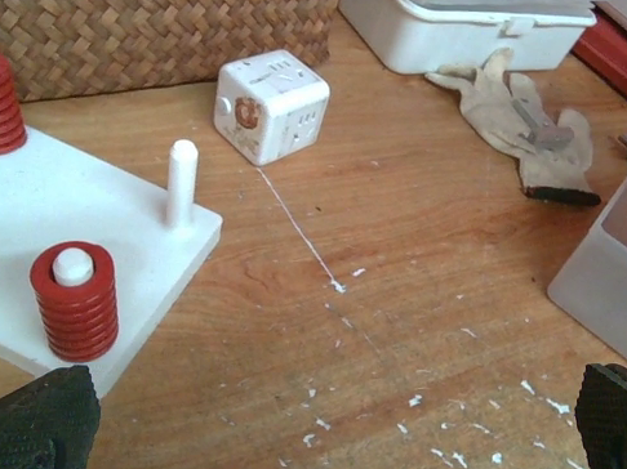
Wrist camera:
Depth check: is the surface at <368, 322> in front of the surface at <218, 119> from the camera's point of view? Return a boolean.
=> true
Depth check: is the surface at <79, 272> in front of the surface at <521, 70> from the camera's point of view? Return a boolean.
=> true
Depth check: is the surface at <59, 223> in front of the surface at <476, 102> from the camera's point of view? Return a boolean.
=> true
